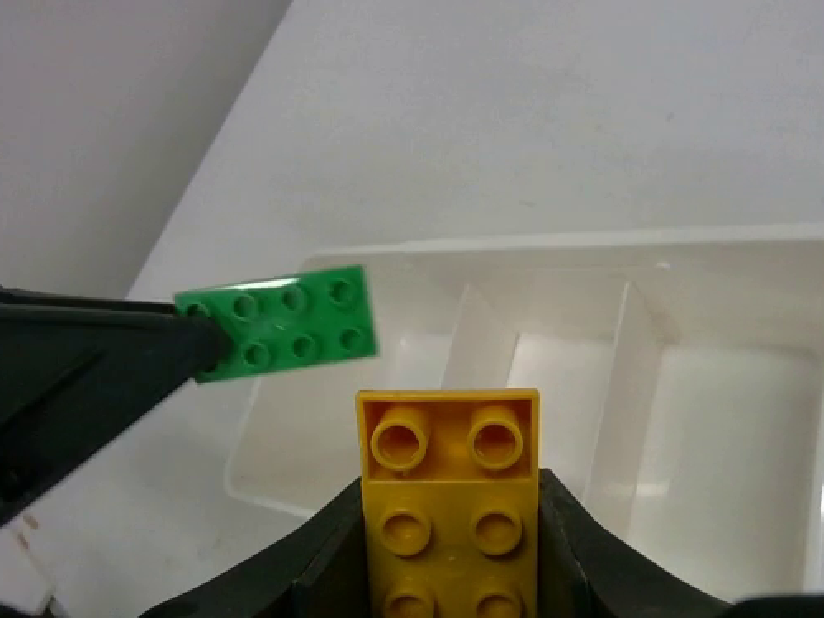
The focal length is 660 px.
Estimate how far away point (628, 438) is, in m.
0.308
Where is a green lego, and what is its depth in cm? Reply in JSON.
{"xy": [311, 318], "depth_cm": 21.2}
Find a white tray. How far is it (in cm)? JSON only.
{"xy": [679, 351], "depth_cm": 33.2}
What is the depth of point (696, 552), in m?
0.301
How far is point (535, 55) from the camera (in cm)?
45.6
